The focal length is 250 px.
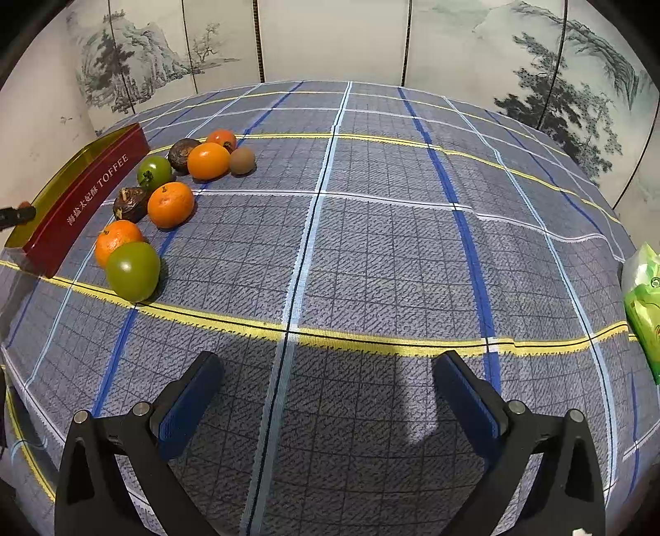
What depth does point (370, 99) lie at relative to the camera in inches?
13.35

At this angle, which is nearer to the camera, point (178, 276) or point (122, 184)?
point (178, 276)

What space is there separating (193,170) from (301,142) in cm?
11.3

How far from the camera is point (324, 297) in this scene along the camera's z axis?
132 millimetres

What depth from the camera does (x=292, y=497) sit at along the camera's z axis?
0.077 metres

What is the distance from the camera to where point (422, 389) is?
0.342 ft

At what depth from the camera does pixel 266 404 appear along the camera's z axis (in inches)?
4.01

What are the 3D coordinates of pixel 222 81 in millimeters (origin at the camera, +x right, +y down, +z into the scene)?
(-448, -845, 759)

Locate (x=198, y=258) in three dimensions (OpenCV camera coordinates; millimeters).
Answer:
(-83, -14, 148)

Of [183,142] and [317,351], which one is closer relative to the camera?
[317,351]

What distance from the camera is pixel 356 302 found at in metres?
0.130

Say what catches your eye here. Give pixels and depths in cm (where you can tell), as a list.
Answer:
- green packet (643, 305)
- blue checked cloth (371, 230): 16.1 cm
- painted folding screen (330, 37)

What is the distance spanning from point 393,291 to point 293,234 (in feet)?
0.235

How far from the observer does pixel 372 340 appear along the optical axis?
11.9 cm

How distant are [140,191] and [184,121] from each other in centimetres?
26.6

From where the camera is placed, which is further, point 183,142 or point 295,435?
point 183,142

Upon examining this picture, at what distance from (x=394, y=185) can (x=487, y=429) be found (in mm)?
182

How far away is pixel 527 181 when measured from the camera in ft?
0.711
